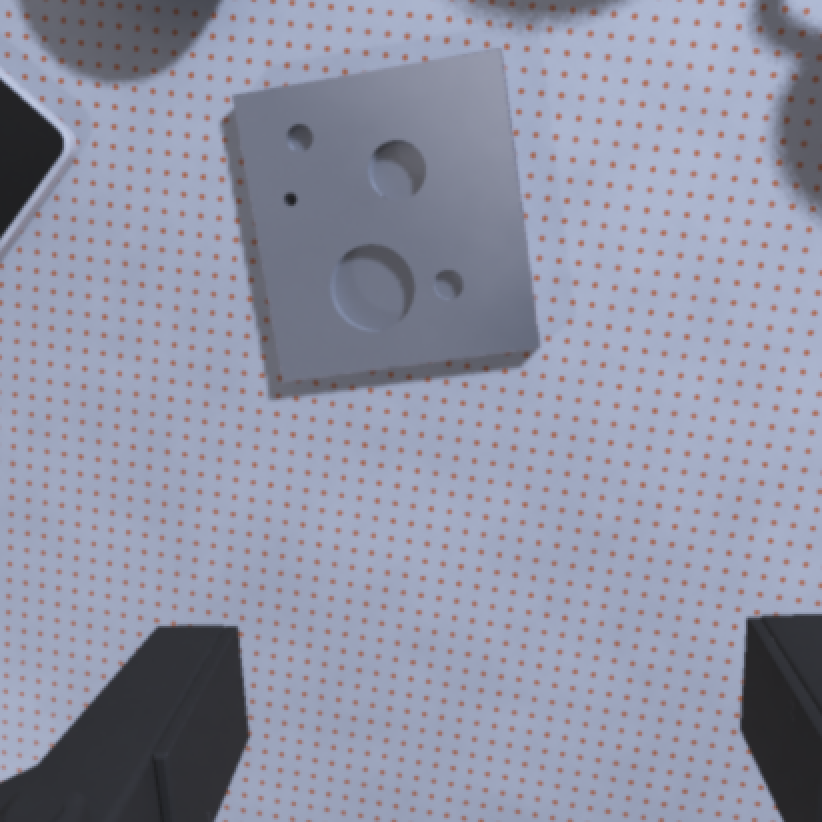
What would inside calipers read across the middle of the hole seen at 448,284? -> 1.3 centimetres
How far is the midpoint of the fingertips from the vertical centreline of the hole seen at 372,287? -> 8.4 centimetres
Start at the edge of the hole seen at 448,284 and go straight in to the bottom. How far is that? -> 0.6 centimetres
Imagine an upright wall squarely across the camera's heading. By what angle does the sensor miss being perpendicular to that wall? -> 13 degrees
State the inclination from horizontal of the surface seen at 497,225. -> 0 degrees
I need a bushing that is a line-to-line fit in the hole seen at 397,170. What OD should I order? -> 2.4 centimetres
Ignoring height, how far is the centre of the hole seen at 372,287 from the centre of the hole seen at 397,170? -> 4.9 centimetres
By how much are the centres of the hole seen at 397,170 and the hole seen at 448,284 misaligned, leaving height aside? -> 5.1 centimetres
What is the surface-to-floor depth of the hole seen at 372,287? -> 0.7 centimetres
